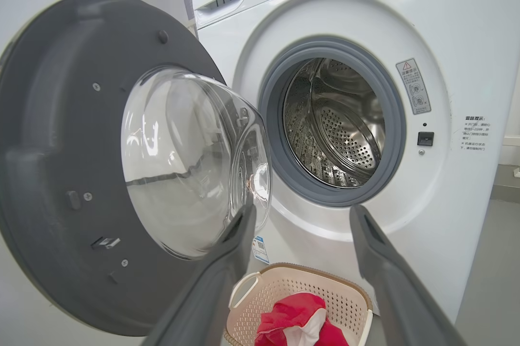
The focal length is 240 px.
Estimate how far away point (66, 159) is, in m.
0.180
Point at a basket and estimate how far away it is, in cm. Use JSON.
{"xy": [283, 279], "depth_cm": 59.1}
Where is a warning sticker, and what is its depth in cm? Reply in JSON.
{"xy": [408, 66], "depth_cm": 33.4}
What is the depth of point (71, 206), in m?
0.181
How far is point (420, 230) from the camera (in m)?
0.398
